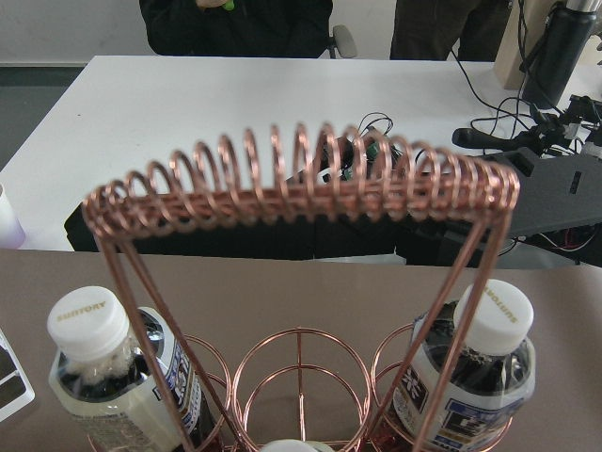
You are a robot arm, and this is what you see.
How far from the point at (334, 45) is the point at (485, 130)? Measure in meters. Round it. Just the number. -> 0.75
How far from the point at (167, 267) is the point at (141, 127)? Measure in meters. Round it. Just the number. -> 0.47
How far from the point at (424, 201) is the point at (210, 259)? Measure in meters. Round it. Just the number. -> 0.42
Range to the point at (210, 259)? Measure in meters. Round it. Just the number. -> 0.49
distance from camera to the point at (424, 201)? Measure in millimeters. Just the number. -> 93
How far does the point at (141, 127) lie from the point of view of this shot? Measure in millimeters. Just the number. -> 846
